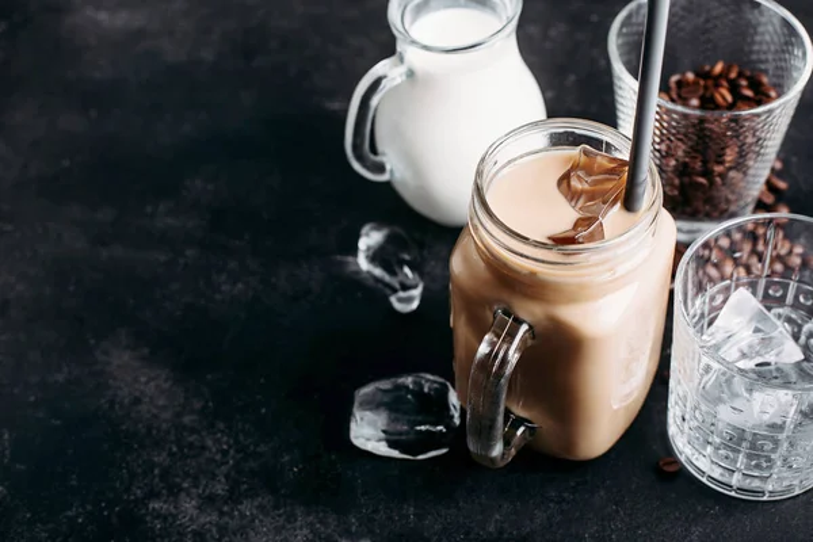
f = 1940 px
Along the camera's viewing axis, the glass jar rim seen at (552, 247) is 67.0 cm out.
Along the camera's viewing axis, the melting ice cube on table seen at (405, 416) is 76.8 cm out.
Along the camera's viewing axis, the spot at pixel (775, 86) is 84.2 cm out.
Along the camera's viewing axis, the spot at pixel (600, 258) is 67.7 cm out.
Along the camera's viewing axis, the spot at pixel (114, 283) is 83.6 cm out.
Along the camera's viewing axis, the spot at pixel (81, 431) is 78.6 cm out.
